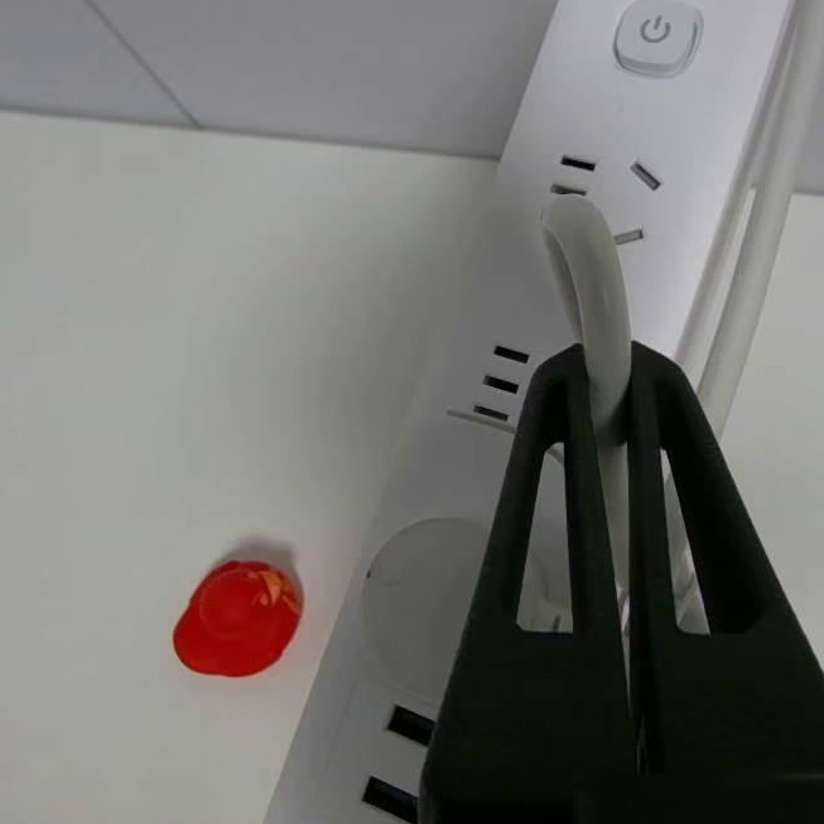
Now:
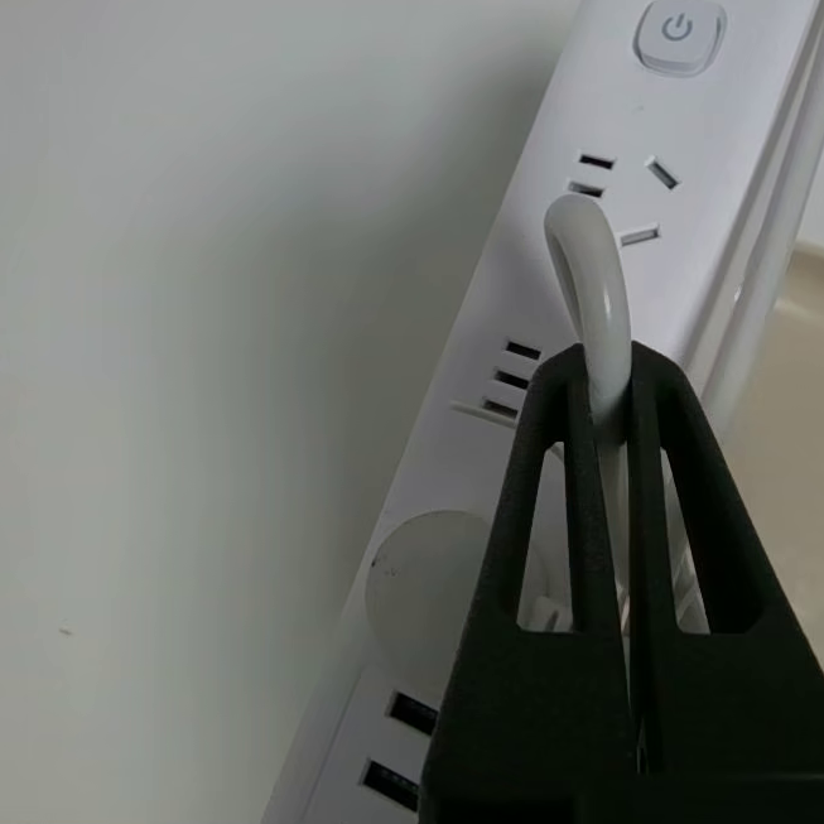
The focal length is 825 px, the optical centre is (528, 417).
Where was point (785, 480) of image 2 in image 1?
out of view
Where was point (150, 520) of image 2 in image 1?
out of view
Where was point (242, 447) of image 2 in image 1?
out of view
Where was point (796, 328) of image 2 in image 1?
out of view
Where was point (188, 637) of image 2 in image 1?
out of view
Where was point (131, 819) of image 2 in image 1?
out of view
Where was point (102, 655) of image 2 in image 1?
out of view
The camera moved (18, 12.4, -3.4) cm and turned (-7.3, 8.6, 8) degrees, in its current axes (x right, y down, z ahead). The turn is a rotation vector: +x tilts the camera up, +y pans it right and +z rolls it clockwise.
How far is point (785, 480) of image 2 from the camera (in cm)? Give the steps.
In image 1: out of view, so can't triangulate
Estimated depth ≈ 34.4 cm
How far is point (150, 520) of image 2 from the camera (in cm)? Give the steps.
In image 1: out of view, so can't triangulate
Estimated depth ≈ 35.6 cm
